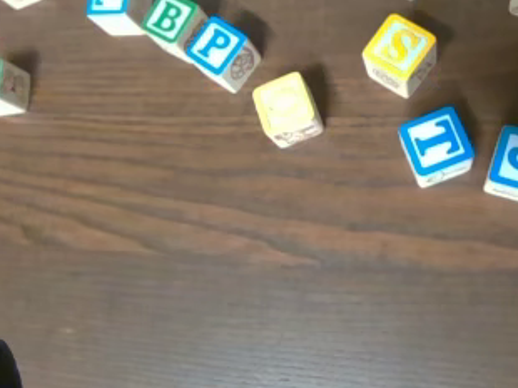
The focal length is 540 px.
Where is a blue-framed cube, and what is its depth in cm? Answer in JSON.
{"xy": [435, 141], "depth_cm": 27.7}
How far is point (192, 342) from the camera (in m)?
0.321
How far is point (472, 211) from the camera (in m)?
0.294
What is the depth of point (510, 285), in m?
0.281
